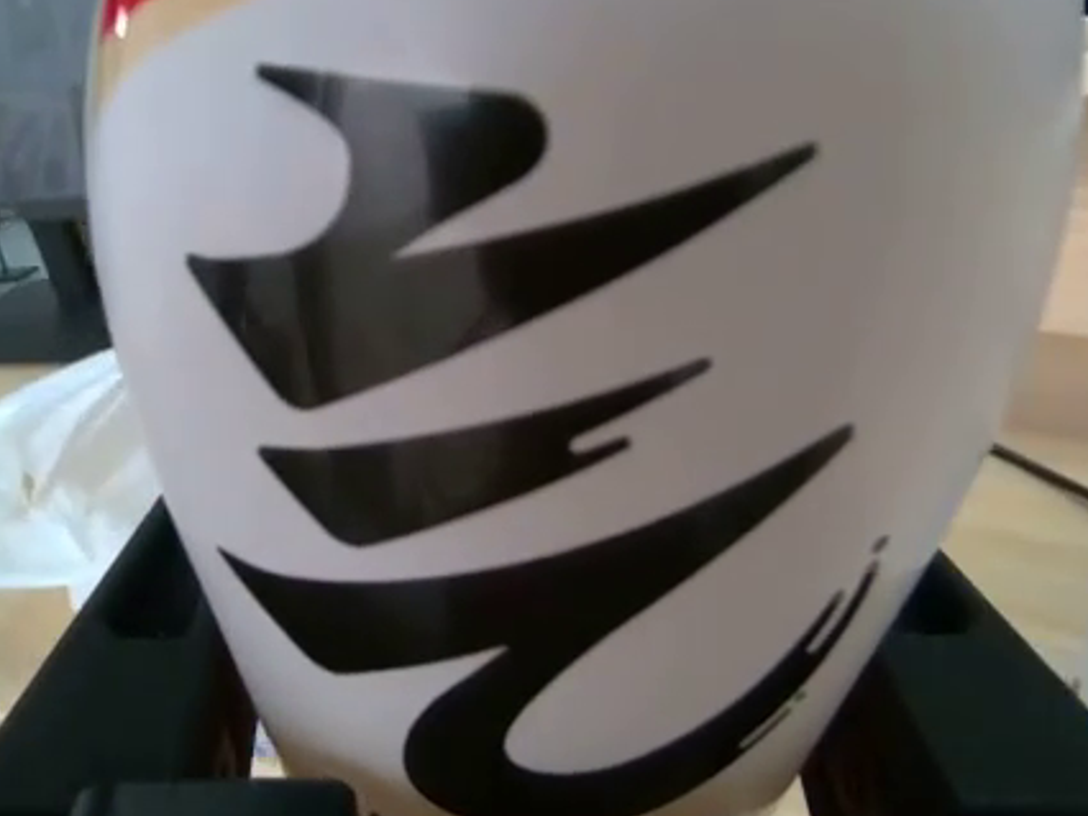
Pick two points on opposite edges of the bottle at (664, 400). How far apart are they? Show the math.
Physical size ≈ 6.5 cm
Edge pixels: (134, 400), (1004, 400)
Apparent size = 1004 - 134 = 870 px
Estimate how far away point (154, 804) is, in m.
0.062
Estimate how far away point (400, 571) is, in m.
0.061
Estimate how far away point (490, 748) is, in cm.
6.8
